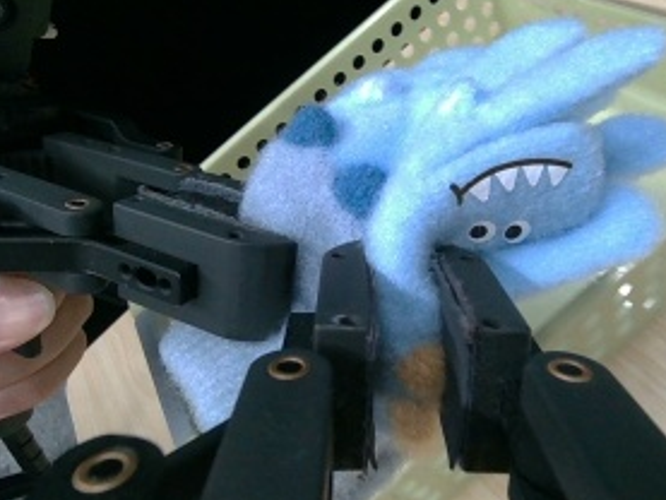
glove fabric visible?

yes

Compute the norm of the vector from the spot at pixel (465, 340) to the spot at pixel (32, 147). In millimeters, please. A rough figure will do. Use a full sentence.

Measured in 3D, the distance from the spot at pixel (465, 340) to the spot at pixel (32, 147) is 147 millimetres.

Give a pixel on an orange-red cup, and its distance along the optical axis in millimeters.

I don't see any orange-red cup in this image.

